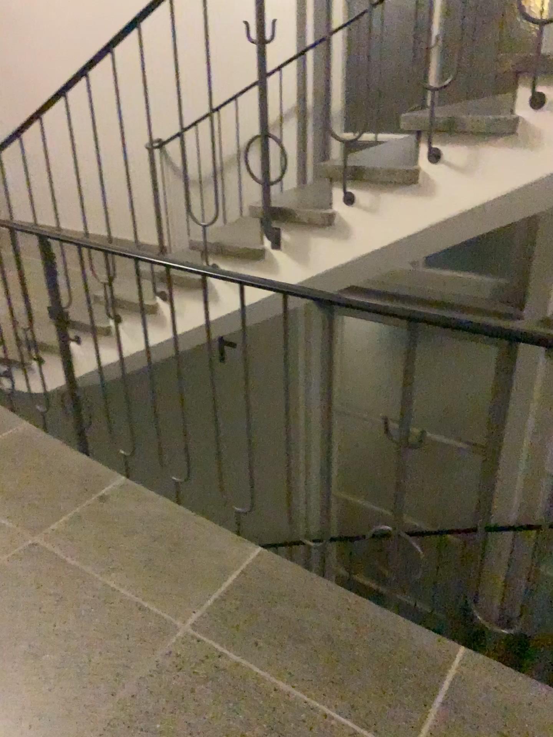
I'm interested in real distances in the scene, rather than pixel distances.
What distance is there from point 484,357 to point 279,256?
7.91 feet

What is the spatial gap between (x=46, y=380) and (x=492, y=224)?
6.69 feet

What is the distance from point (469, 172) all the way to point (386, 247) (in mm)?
397

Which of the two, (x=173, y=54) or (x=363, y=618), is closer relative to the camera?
(x=363, y=618)

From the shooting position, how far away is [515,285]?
389 cm

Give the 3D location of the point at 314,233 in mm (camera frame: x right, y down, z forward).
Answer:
(144, -474, 2293)

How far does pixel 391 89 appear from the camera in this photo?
3.58 meters

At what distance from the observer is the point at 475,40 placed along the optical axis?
10.7 ft

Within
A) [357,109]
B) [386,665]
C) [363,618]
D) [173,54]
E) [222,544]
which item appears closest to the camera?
[386,665]

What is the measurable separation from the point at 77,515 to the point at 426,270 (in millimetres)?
2901

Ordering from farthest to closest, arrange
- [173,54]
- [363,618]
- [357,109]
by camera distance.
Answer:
1. [357,109]
2. [173,54]
3. [363,618]

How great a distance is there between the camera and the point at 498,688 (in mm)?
1542

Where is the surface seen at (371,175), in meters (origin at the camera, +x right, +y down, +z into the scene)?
(0.33, -0.63, 2.08)

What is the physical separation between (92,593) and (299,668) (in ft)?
2.18

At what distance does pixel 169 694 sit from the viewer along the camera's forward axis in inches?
60.7

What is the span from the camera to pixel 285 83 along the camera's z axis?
388 cm

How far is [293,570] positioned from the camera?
1912mm

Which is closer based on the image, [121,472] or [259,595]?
[259,595]

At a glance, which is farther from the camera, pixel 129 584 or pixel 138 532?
pixel 138 532

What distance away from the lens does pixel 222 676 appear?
1.58m

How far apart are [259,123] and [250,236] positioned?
0.47 metres

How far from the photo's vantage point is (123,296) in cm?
281

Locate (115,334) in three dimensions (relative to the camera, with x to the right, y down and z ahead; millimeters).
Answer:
(-617, -102, 2373)
